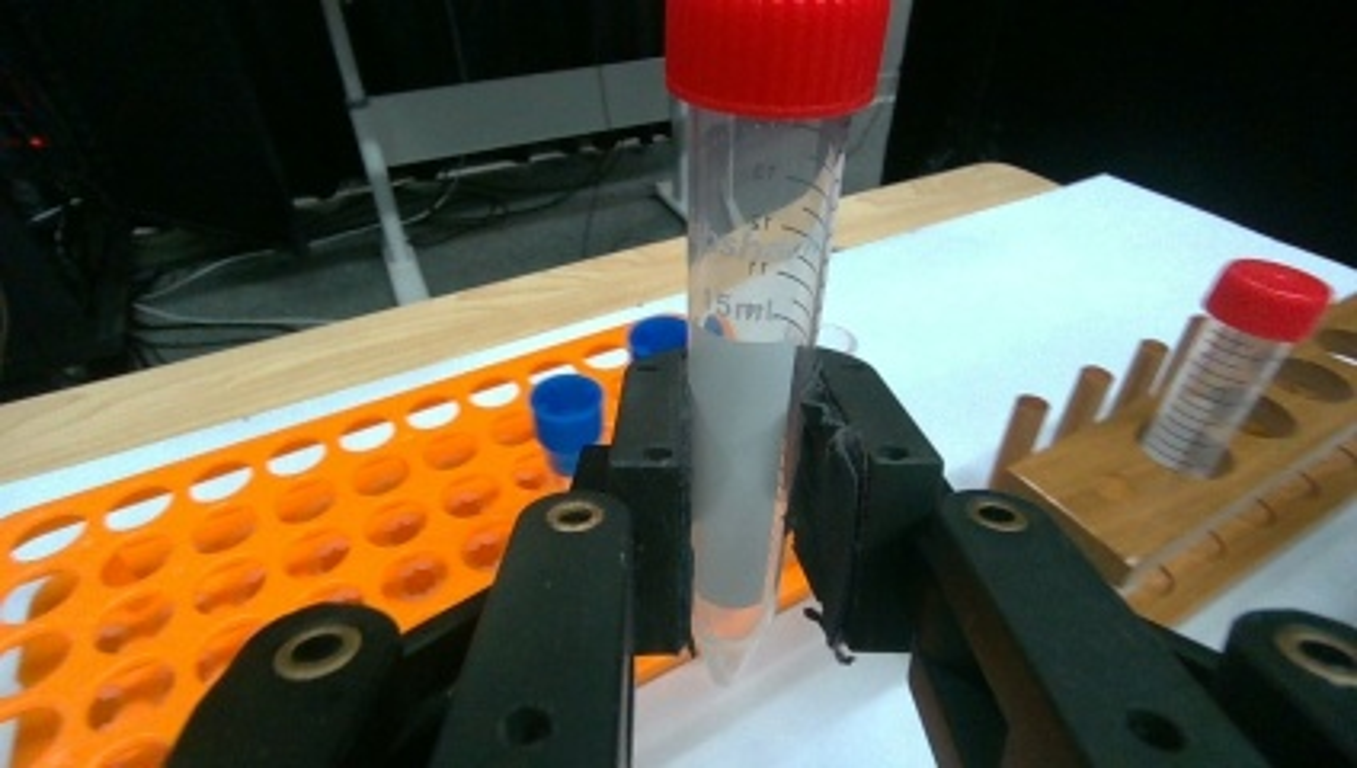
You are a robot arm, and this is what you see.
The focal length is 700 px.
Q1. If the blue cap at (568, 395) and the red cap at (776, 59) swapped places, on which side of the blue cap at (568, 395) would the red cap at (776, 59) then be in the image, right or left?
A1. left

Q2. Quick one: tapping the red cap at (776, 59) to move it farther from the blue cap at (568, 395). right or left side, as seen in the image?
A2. left

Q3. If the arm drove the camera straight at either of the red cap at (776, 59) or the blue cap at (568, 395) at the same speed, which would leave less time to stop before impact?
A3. the red cap

